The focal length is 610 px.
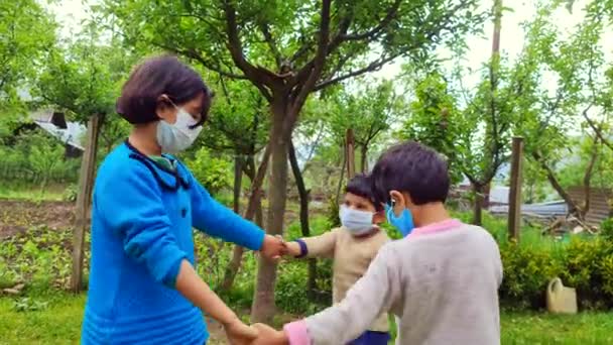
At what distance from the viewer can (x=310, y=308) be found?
587 cm

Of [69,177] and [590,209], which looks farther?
[69,177]

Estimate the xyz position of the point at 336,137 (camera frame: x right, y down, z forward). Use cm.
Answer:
(55, -64, 1133)

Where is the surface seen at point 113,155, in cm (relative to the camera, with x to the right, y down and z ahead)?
(-56, -5, 176)

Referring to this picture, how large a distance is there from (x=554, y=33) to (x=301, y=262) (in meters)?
6.86

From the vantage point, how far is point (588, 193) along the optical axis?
1330 centimetres

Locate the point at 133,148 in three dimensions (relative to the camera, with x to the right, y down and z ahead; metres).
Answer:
(-0.51, -0.07, 1.81)

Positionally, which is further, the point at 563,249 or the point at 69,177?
the point at 69,177

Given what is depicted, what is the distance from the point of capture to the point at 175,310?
5.79 ft

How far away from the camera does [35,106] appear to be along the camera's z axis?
10297 millimetres

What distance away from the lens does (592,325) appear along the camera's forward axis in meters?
5.83

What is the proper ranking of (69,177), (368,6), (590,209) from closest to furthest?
(368,6), (590,209), (69,177)

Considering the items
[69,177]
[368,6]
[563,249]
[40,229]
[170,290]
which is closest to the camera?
[170,290]

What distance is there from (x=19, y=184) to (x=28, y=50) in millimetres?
15280

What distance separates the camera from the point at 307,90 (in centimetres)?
427

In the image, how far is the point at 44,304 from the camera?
5484 millimetres

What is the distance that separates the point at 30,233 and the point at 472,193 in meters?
6.82

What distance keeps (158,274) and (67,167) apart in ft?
69.7

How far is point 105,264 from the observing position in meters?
1.72

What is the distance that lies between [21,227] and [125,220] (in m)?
10.0

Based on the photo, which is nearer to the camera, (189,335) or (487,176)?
(189,335)

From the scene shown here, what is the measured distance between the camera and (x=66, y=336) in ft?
15.4

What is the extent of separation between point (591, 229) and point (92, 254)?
11.2m
